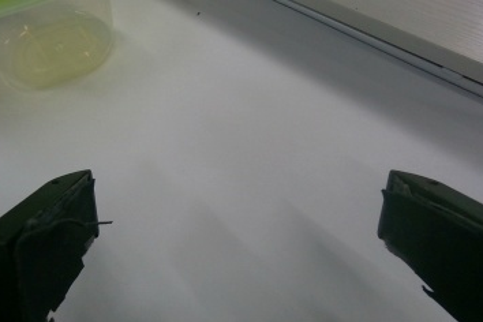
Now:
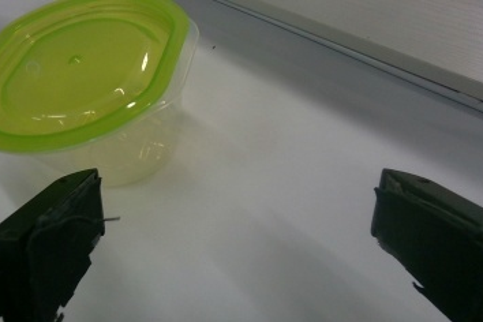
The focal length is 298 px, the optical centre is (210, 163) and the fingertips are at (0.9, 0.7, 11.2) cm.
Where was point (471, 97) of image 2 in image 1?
[455, 73]
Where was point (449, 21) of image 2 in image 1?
out of view
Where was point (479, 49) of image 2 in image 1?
[465, 25]
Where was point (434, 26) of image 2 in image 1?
[422, 1]
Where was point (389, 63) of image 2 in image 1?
[366, 32]
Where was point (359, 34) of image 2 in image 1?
[344, 4]
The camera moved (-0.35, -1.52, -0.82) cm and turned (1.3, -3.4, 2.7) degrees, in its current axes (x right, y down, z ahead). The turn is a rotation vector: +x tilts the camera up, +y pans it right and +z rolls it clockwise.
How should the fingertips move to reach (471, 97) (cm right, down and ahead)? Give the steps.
Match in image 1: (455, 73)
Lens distortion: small
Without the rotation = (455, 73) rotated by (-1.3, 3.4, -2.7) degrees = (480, 63)
Shift in y = 63 - 97 = -34 px
Pixels from centre = 63 - 163 = -100 px
Depth = (focal length * move down - pixels from centre * move ahead) / shift = (298 * (-1.52) - (-100) * (-0.82)) / (-34) = (-452.96 - 82) / (-34) = -534.96 / (-34) = 15.7 cm
Right of the camera: about 13.9 cm
Down from the camera: about -3.5 cm
Offset = (right, down, depth) - fingertips = (13.9, -3.5, 15.7) - (0.9, 0.7, 11.2) = (13.0, -4.2, 4.5) cm
Between the fingers? no
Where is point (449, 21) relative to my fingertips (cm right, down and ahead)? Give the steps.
Match in image 1: out of view, so can't triangulate
Depth: about 17.4 cm
Right of the camera: about 14.1 cm
Down from the camera: about -8.4 cm
Offset = (right, down, depth) - fingertips = (14.1, -8.4, 17.4) - (0.9, 0.7, 11.2) = (13.2, -9.1, 6.2) cm
Between the fingers? no
